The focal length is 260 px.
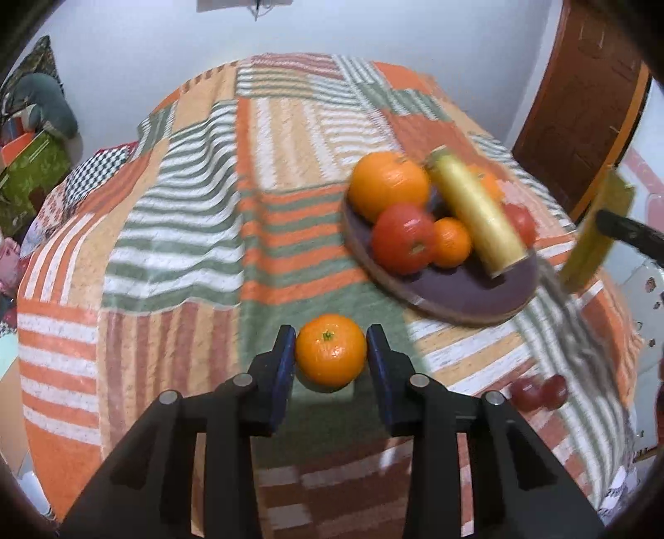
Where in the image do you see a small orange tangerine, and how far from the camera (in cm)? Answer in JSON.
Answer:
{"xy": [331, 350], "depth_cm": 10.3}

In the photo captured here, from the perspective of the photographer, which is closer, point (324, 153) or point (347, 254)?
point (347, 254)

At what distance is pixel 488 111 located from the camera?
1382 millimetres

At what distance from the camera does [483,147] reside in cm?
38.3

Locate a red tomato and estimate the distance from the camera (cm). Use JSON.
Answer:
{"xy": [403, 239], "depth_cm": 15.0}

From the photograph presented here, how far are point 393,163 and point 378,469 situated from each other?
0.202 metres

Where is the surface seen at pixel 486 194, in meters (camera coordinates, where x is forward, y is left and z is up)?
(0.170, -0.122, 0.058)

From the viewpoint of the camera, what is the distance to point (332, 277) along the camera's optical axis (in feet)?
0.582

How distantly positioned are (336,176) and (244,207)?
0.344 ft

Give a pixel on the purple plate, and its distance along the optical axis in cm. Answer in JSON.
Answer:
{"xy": [465, 290], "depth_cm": 17.4}

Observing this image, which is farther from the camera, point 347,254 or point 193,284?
point 347,254

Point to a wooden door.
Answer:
[581,104]

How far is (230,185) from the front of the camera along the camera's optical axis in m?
0.201

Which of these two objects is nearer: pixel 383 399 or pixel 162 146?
pixel 383 399

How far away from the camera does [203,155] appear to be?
251mm

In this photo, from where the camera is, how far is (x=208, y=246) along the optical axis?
0.183 metres

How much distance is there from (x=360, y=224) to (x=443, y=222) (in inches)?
2.53

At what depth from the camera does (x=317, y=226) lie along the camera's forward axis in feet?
0.674

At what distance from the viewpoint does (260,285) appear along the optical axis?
0.532 ft

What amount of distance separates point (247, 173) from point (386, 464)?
24.2cm

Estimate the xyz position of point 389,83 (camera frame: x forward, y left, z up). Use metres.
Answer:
(0.424, -0.117, 0.386)
